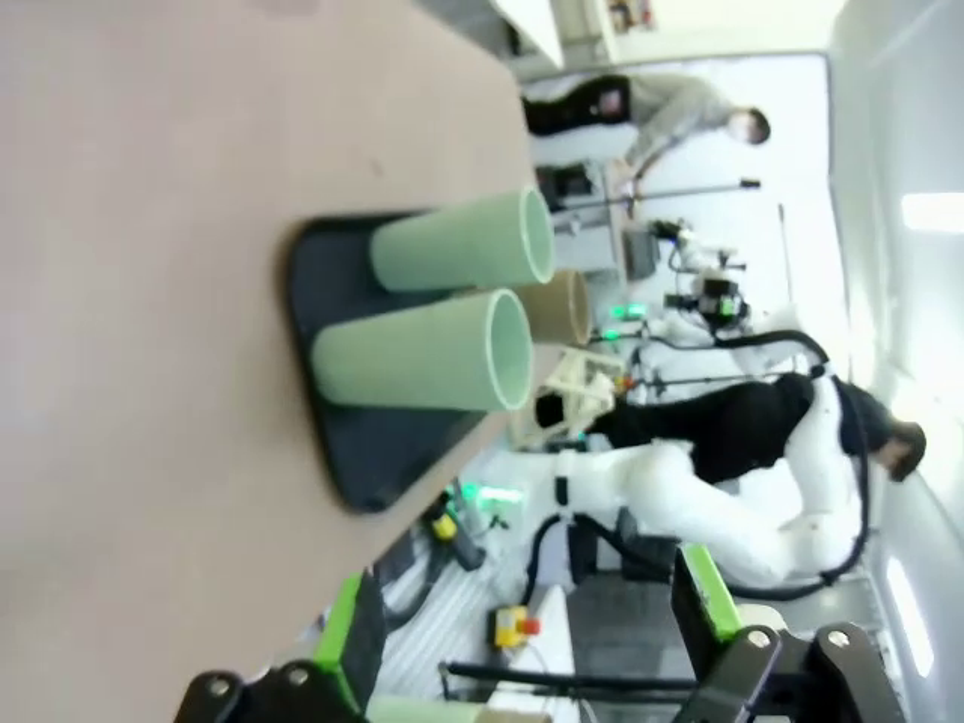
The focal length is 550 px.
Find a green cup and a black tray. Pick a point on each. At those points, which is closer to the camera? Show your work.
Green cup: at (487, 241), depth: about 44.8 cm
Black tray: at (380, 451), depth: about 50.5 cm
Depths: 44.8 < 50.5
Closer: green cup
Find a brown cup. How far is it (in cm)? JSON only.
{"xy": [558, 305], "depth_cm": 57.4}
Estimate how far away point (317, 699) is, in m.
0.079
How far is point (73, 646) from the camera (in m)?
0.210
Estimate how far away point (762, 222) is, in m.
3.341
